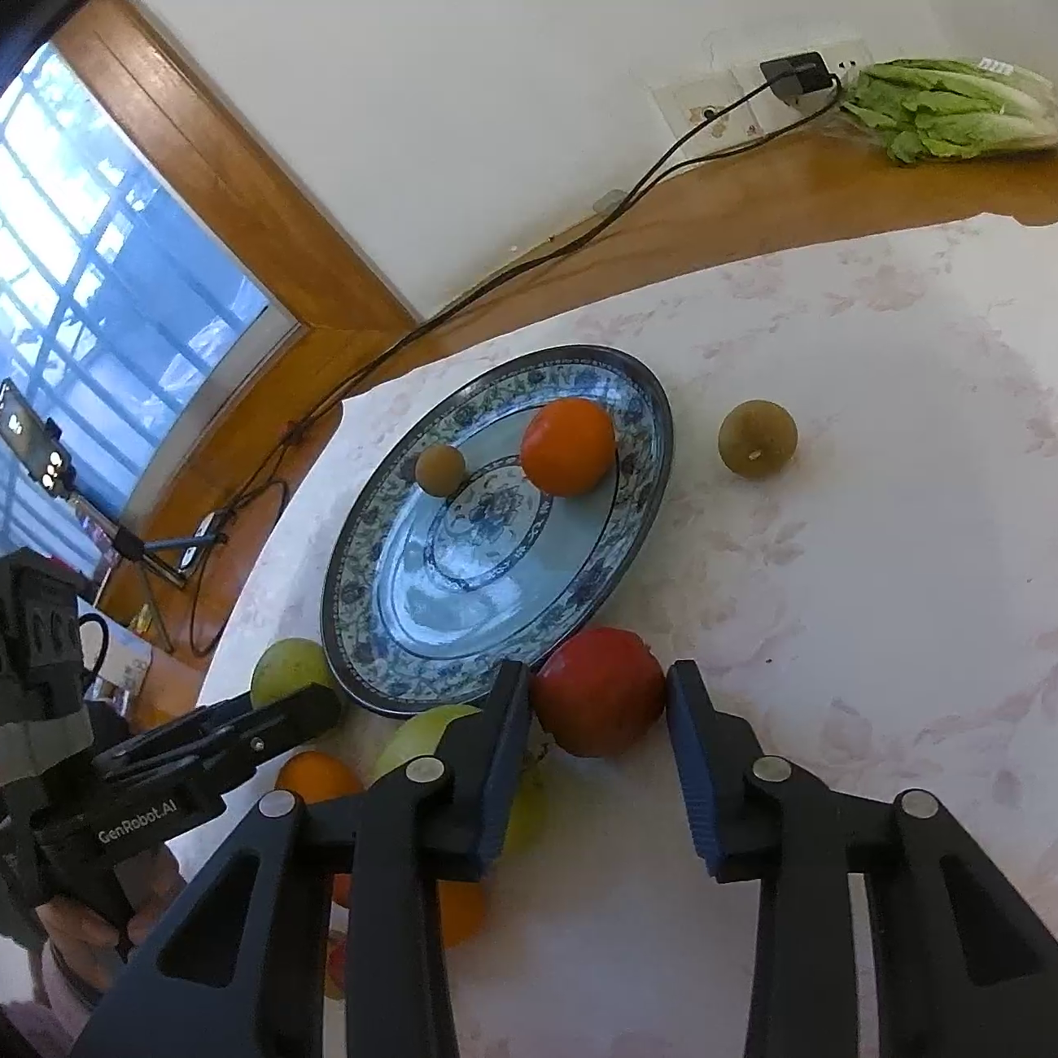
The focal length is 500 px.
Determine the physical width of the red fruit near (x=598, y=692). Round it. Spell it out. Three centimetres.
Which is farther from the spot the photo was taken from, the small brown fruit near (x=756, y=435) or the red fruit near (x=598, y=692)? The small brown fruit.
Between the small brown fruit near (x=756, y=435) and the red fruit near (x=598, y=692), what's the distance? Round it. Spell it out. Nine centimetres.
